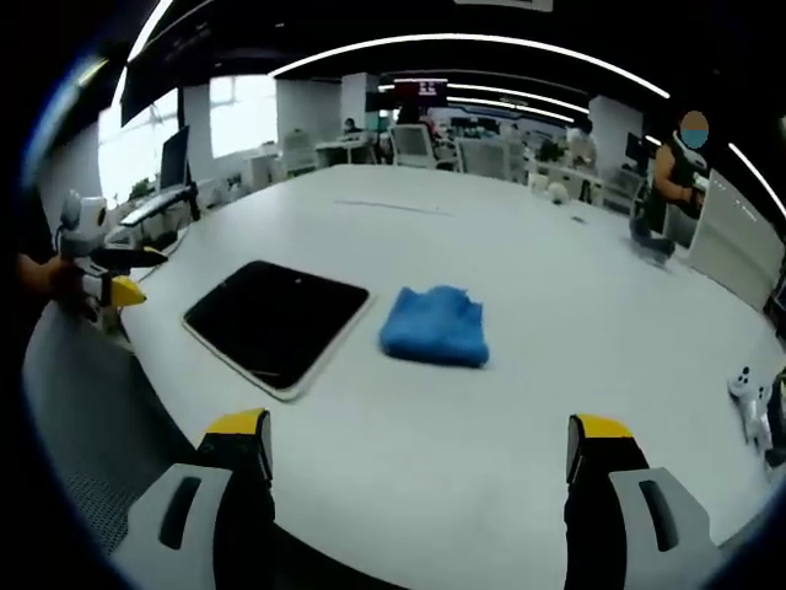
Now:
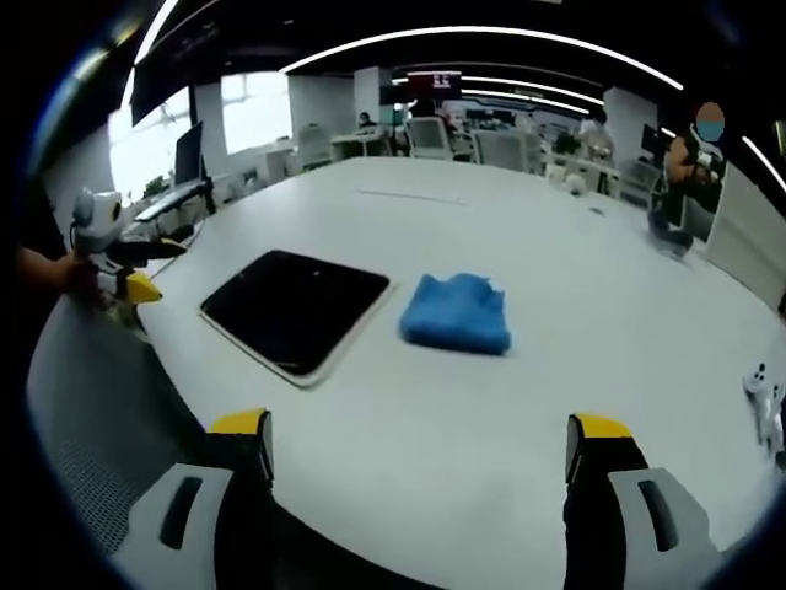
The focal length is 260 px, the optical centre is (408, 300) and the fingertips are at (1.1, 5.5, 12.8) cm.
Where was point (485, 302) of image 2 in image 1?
[464, 315]
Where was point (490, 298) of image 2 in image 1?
[469, 310]
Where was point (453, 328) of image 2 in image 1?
[432, 341]
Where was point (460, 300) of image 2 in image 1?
[439, 312]
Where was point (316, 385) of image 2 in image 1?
[297, 398]
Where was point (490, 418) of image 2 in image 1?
[471, 430]
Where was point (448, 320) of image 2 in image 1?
[427, 333]
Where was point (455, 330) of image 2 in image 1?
[433, 343]
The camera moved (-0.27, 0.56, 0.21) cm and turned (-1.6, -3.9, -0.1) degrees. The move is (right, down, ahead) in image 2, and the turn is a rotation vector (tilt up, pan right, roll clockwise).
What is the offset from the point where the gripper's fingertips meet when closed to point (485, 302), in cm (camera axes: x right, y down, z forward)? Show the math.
Same point in image 1: (464, 315)
Lens distortion: small
With the camera's turn undone = (464, 315) rotated by (1.6, 3.9, 0.1) degrees = (483, 308)
Shift in y = 308 − 302 = 6 px, too small to triangulate
Depth ≈ 25.1 cm
Right of the camera ≈ 7.6 cm
Down from the camera ≈ 0.2 cm
Offset = (right, down, depth) − fingertips = (7.6, 0.2, 25.1) − (1.1, 5.5, 12.8) = (6.5, -5.3, 12.3) cm
Is that point where the fingertips would close? no
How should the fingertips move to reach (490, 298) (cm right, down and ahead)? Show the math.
Same point in image 1: (469, 310)
Lens distortion: small
With the camera's turn undone = (469, 310) rotated by (1.6, 3.9, 0.1) degrees = (488, 303)
Shift in y = 303 − 298 = 5 px, too small to triangulate
Depth ≈ 25.7 cm
Right of the camera ≈ 8.4 cm
Down from the camera ≈ -0.2 cm
Offset = (right, down, depth) − fingertips = (8.4, -0.2, 25.7) − (1.1, 5.5, 12.8) = (7.3, -5.7, 12.9) cm
Is that point where the fingertips would close? no
